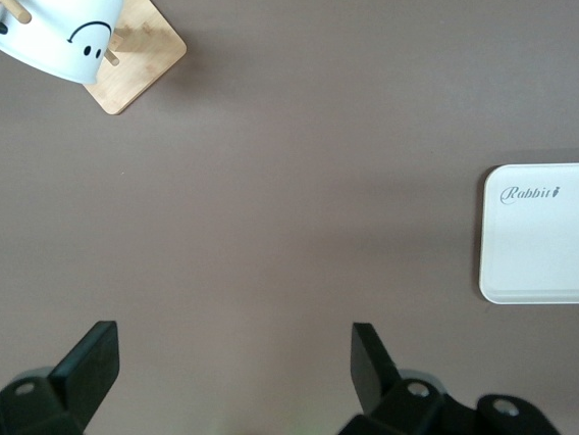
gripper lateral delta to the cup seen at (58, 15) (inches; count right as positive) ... -6.2
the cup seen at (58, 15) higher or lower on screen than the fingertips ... higher
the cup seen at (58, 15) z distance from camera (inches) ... 12.7
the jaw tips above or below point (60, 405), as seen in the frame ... above
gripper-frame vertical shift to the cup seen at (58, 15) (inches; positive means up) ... 7.7
